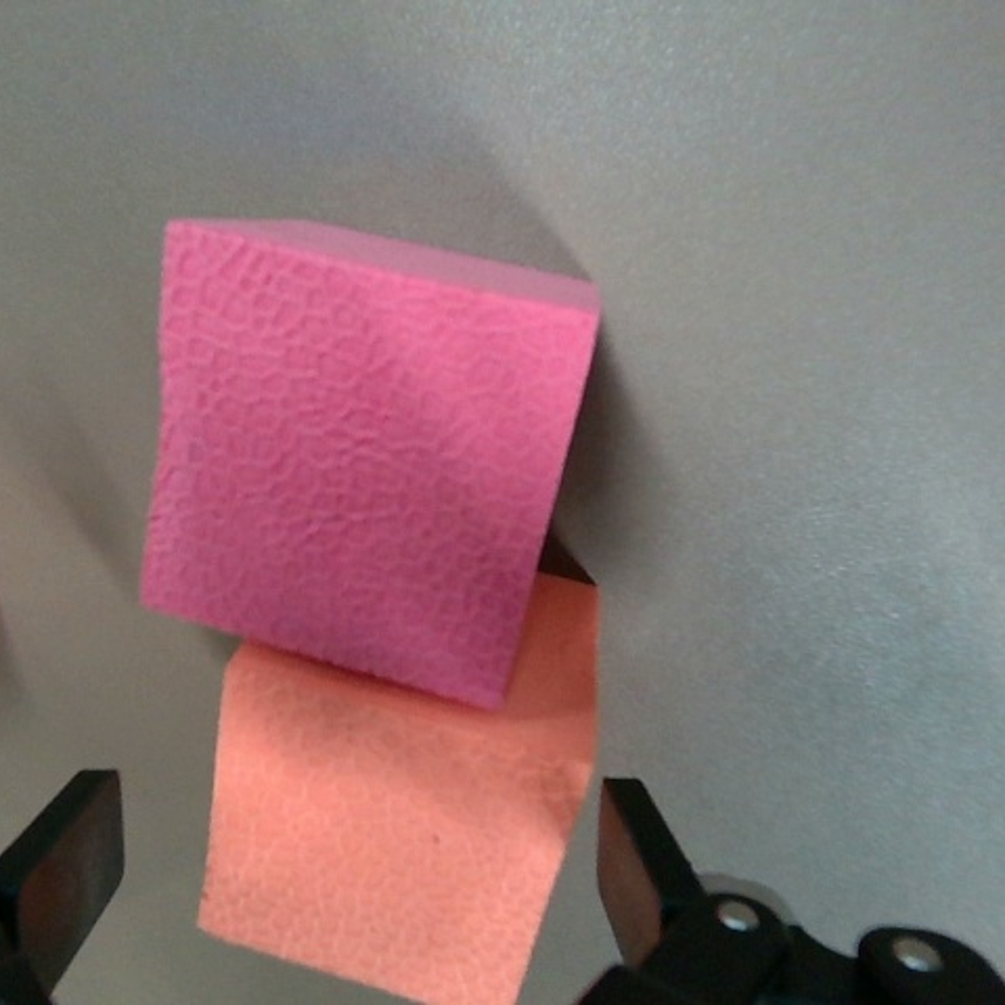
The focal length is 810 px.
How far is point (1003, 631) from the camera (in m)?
0.161
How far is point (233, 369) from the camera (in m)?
0.112
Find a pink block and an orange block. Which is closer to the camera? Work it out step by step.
Pink block: pixel (371, 392), depth ≈ 11.0 cm
Orange block: pixel (394, 821), depth ≈ 13.1 cm
Compare the depths: 11.0 < 13.1
Answer: pink block
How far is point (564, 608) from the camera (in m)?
0.165
